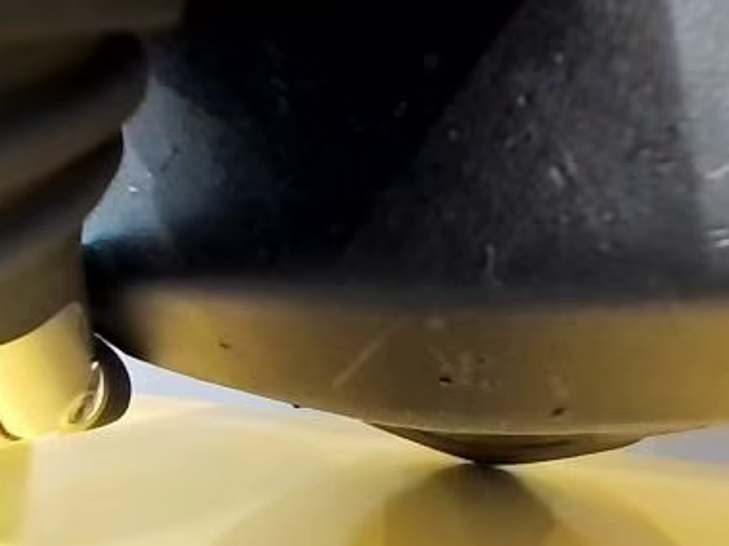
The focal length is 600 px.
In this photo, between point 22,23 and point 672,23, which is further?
point 672,23

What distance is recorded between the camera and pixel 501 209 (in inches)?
2.91

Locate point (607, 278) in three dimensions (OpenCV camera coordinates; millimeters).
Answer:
(27, 1, 72)

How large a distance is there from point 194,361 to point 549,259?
0.051 m

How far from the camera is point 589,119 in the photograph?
0.254 feet

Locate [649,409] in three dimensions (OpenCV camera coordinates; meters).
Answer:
(0.035, 0.017, 0.078)

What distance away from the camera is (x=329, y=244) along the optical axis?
2.91 inches

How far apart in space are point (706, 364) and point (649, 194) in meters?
0.021

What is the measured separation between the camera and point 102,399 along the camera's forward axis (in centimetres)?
9.7

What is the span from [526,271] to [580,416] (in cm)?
2.2

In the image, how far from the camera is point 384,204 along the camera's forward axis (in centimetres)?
7.5

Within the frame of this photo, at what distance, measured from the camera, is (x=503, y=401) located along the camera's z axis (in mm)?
78

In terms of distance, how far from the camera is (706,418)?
0.260 ft

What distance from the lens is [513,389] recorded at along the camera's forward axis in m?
0.077

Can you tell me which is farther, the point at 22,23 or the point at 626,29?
the point at 626,29

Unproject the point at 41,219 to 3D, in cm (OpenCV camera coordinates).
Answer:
(-3.6, -0.6, 6.4)

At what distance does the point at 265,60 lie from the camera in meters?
0.079

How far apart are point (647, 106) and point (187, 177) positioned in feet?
0.198

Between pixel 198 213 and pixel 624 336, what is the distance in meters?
0.055
